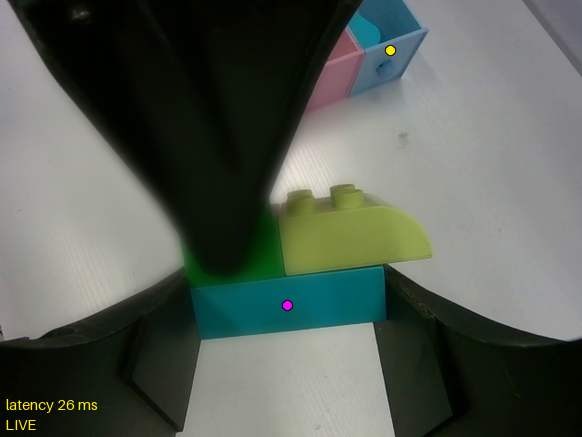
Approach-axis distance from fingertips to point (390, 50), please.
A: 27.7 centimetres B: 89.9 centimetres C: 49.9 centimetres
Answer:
A
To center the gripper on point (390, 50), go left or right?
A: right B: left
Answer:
A
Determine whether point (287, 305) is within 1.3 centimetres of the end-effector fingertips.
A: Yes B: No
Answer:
B
